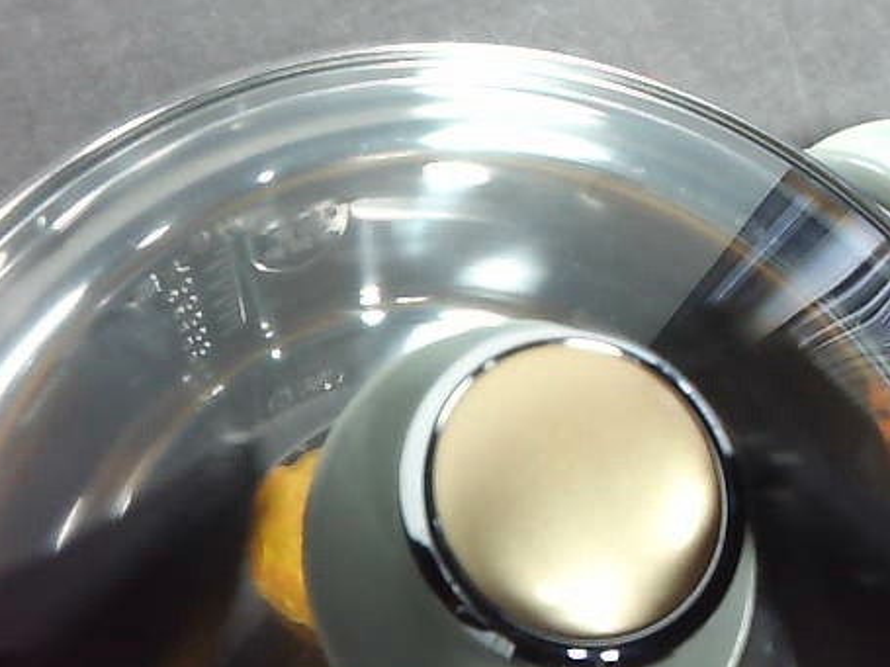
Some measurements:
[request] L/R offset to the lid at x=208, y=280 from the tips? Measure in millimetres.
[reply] 69 mm left
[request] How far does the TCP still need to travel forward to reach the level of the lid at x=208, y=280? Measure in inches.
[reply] 3.3 in
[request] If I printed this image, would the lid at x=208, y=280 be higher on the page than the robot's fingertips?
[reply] yes
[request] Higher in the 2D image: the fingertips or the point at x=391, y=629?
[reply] the fingertips
